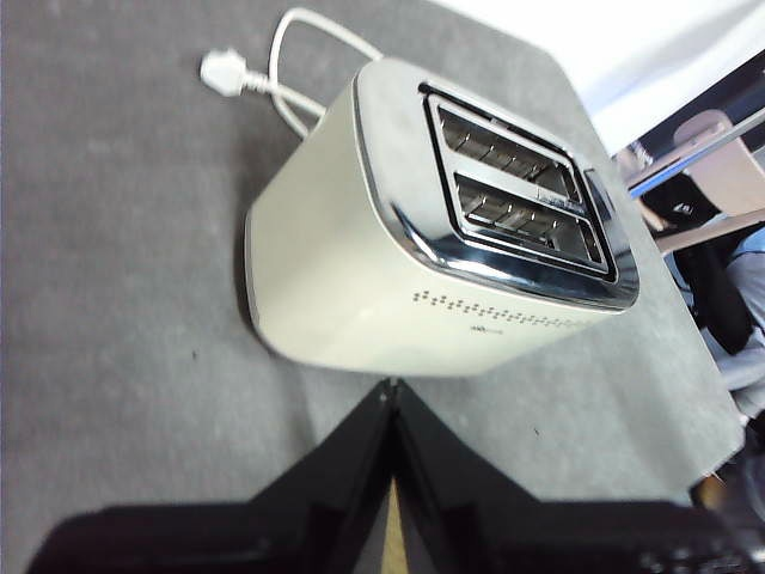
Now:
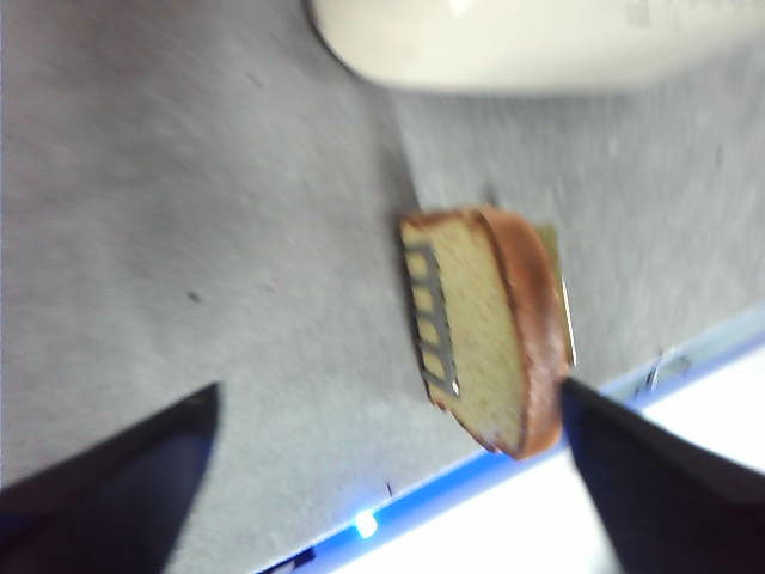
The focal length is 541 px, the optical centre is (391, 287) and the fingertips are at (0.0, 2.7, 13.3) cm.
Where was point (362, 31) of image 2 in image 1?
[292, 325]
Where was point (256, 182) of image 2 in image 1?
[187, 439]
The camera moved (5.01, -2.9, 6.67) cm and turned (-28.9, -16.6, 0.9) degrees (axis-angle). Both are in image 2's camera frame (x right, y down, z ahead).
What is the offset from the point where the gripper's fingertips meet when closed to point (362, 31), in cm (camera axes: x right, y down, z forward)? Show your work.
In image 1: (292, 325)
Lens distortion: small
Without the rotation = (292, 325) rotated by (28.9, 16.6, -0.9) degrees = (450, 36)
Parallax in x = 450 - 362 = 88 px
Pixels from centre = 450 - 391 = 59 px
Depth = (focal length * move right - pixels from centre * move ahead) / parallax = (541 * 5.01 - 59 * 6.67) / 88 = (2710.41 - 393.53) / 88 = 2316.88 / 88 = 26.3 cm
Right of the camera = (x - centre x) * depth / focal length = (362 - 391) * 26.3 / 541 = -1.4 cm
Down from the camera = (y - centre y) * depth / focal length = (31 - 287) * 26.3 / 541 = -12.4 cm
From the fingertips = (right, down, depth) - fingertips = (-1.4, -12.4, 26.3) - (0.0, 2.7, 13.3) = (-1.4, -15.1, 13.0) cm
Is that point where the fingertips would close? no
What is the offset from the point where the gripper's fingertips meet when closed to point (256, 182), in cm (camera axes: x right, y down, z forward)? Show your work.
In image 1: (187, 439)
Lens distortion: small
Without the rotation = (187, 439) rotated by (28.9, 16.6, -0.9) degrees = (357, 159)
Parallax in x = 357 - 256 = 101 px
Pixels from centre = 357 - 391 = -34 px
Depth = (focal length * move right - pixels from centre * move ahead) / parallax = (541 * 5.01 - (-34) * 6.67) / 101 = (2710.41 - (-226.78)) / 101 = 2937.19 / 101 = 29.1 cm
Right of the camera = (x - centre x) * depth / focal length = (256 - 391) * 29.1 / 541 = -7.3 cm
Down from the camera = (y - centre y) * depth / focal length = (182 - 287) * 29.1 / 541 = -5.6 cm
From the fingertips = (right, down, depth) - fingertips = (-7.3, -5.6, 29.1) - (0.0, 2.7, 13.3) = (-7.3, -8.3, 15.8) cm
Is that point where the fingertips would close? no
